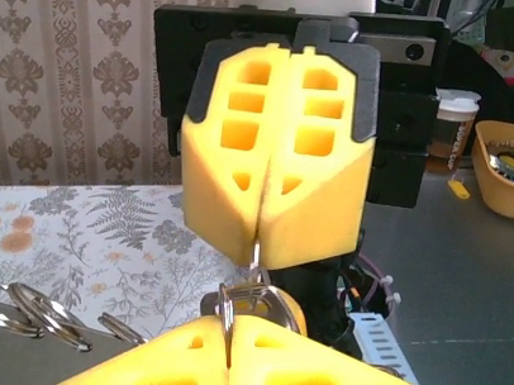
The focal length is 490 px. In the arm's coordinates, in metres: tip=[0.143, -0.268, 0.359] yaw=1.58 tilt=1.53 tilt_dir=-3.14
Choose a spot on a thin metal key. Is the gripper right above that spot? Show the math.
Thin metal key: pixel (258, 252)
Going straight down, the gripper lands: below the picture
Gap right in the picture ≈ 0.007 m
Gap up in the picture ≈ 0.024 m
Picture right, in the arm's axes = (cos(yaw), sin(yaw)) = (cos(1.58), sin(1.58)) = (-0.009, 1.000)
Picture up, in the arm's axes = (-sin(yaw), cos(yaw)) = (-1.000, -0.009)
Move = gap right × picture right + gap up × picture up = 0.007 × (-0.009, 1.000) + 0.024 × (-1.000, -0.009) = (-0.024, 0.007) m
New position = tip + move = (0.143, -0.268) + (-0.024, 0.007) = (0.119, -0.261) m
Distance to move = √((-0.024)² + 0.007²) = 0.025 m
Lined up (within 0.02 m)? 0.025 ≥ 0.02, so no
